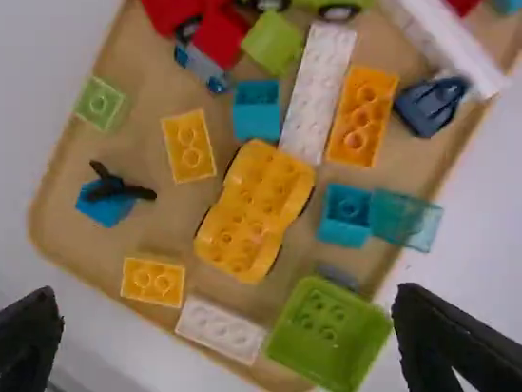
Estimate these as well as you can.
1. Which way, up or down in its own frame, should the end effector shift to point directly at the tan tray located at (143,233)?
Move the gripper down.
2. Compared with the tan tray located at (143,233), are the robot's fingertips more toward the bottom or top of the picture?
The robot's fingertips are closer to the bottom edge than the tan tray located at (143,233).
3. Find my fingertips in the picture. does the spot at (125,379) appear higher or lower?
The spot at (125,379) is lower in the picture.
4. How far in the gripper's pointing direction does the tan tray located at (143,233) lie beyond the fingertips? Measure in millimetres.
About 182 mm, forward only.
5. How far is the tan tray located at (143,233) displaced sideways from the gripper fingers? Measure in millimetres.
69 mm to the left, approximately.
